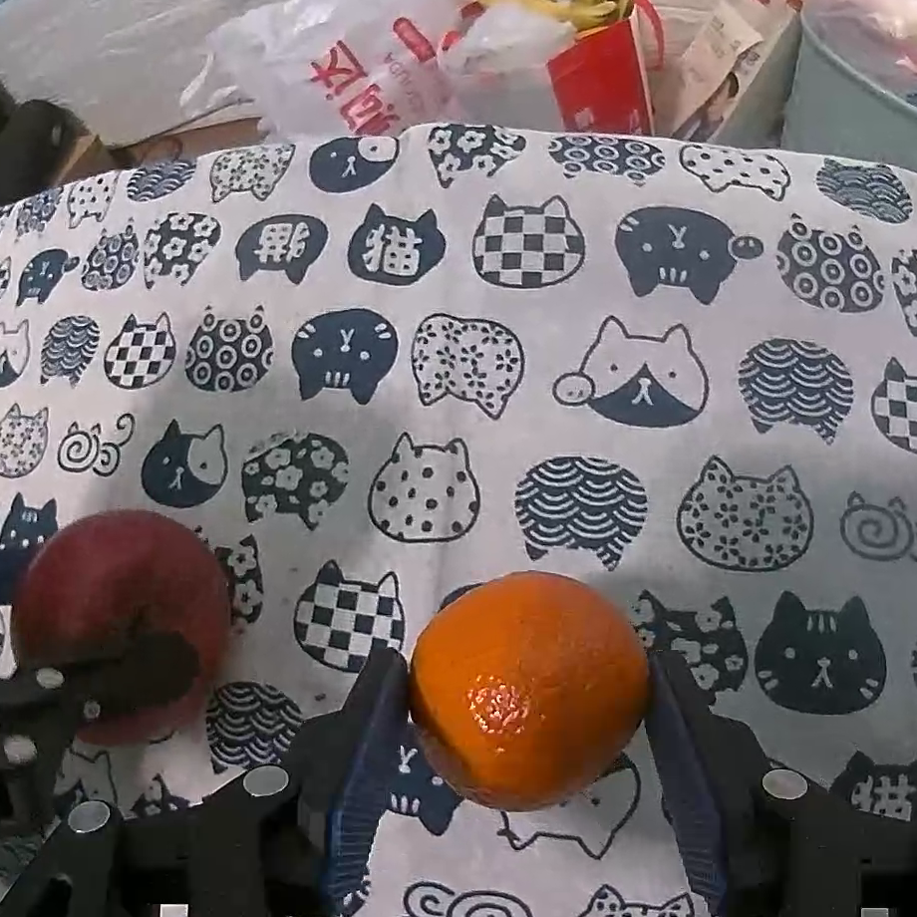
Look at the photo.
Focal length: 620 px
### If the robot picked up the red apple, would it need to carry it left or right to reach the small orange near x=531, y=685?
Right

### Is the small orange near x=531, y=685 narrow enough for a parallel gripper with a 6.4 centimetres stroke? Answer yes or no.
Yes

